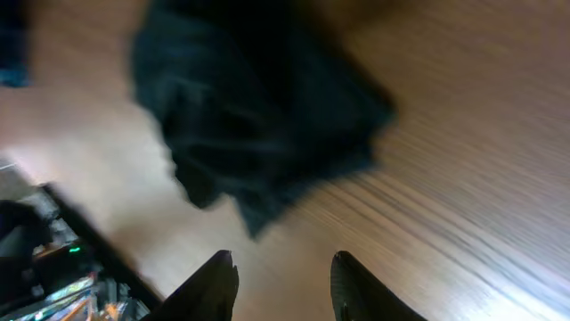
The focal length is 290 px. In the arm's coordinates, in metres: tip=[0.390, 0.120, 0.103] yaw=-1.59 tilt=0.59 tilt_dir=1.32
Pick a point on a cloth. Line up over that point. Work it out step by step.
Cloth: pixel (270, 112)
Going straight down, the gripper lands at: (378, 171)
Error right in the image ~ -0.073 m
Error up in the image ~ 0.034 m
Image right, in the arm's axes = (cos(yaw), sin(yaw)) = (cos(-1.59), sin(-1.59)) = (-0.019, -1.000)
Image up, in the arm's axes = (-sin(yaw), cos(yaw)) = (1.000, -0.019)
Move = error right * image right + error up * image up = -0.073 * (-0.019, -1.000) + 0.034 * (1.000, -0.019) = (0.035, 0.072) m
Target = tip + move = (0.390, 0.120) + (0.035, 0.072) = (0.425, 0.192) m
Distance to move = sqrt(0.035**2 + 0.072**2) = 0.080 m
Lined up to begin with (within 0.02 m)? 0.080 >= 0.02, so no
